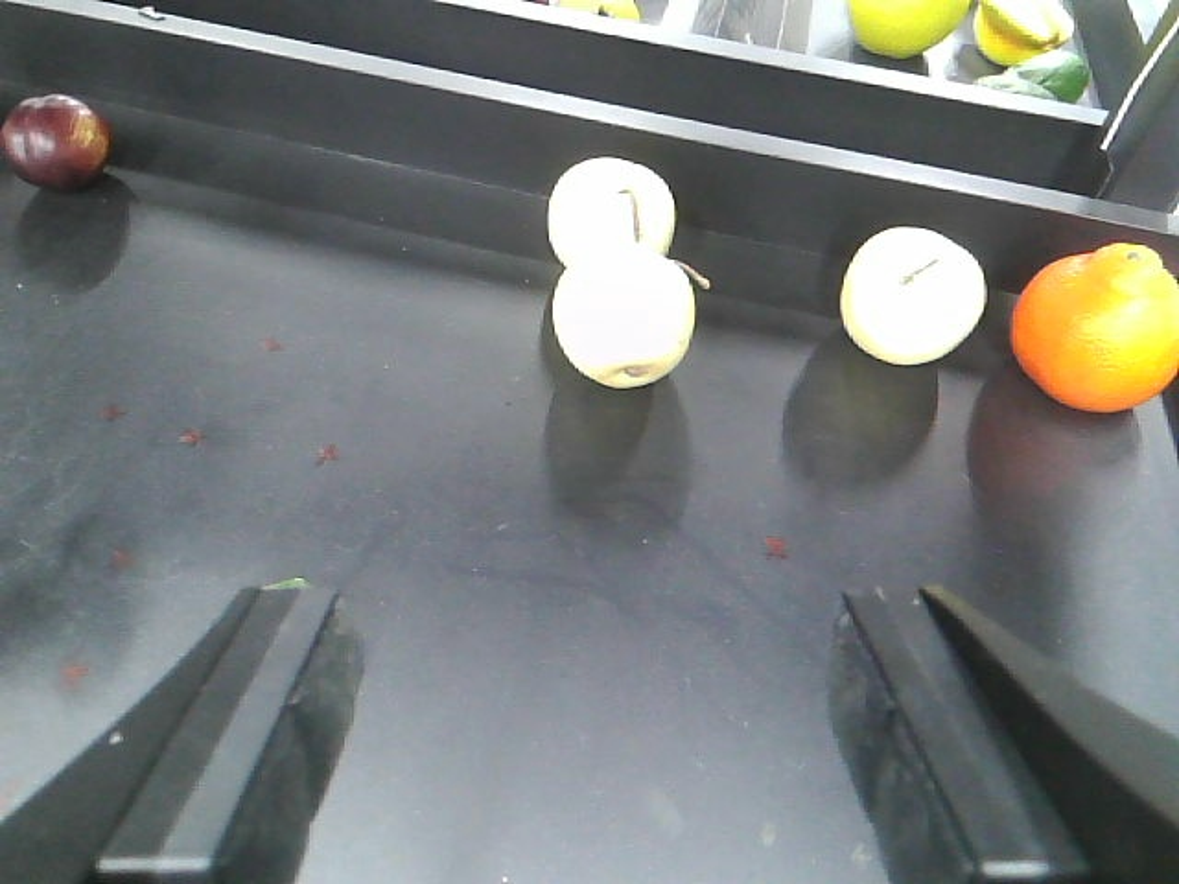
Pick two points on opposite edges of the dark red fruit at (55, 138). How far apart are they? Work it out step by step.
Actual size ~ 6.1 cm
Edge pixels: (55, 94), (55, 188)
Size in pixels = 188 - 94 = 94 px
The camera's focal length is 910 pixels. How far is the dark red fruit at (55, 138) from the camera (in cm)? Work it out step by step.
Depth = focal length * actual size / size in pixels = 910 * 6.1 / 94 = 59.1 cm
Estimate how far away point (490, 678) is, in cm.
41.8
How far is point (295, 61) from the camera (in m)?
0.641
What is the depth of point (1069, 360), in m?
0.531
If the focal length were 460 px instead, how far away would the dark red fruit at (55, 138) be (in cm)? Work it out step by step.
Depth = focal length * actual size / size in pixels = 460 * 6.1 / 94 = 29.9 cm
